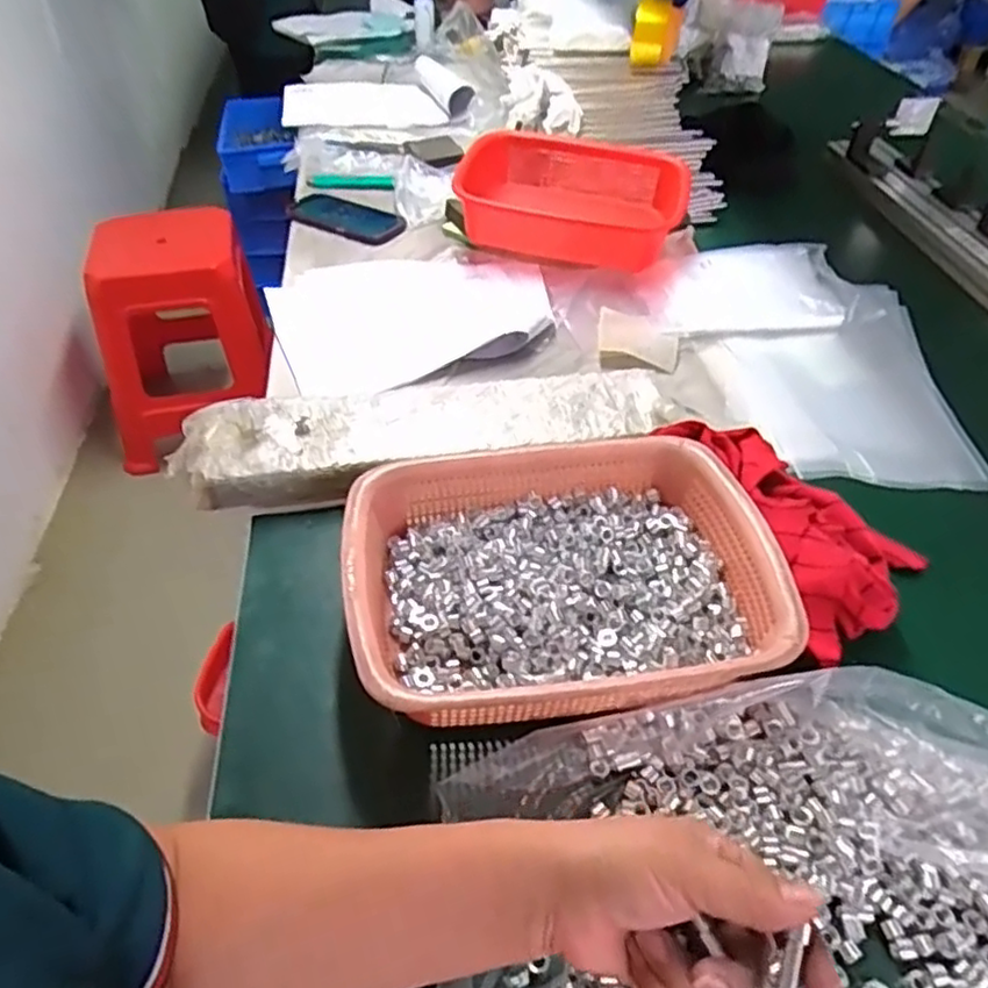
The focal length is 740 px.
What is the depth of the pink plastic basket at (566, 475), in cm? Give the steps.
Endpoints: (343, 611), (788, 563)
Real size ≈ 32.9 cm
Size in pixels = √((788 - 343)² + (611 - 563)²) = 448 px
Depth = focal length · real size / size in pixels = 740 · 32.9 / 448 = 54.3 cm
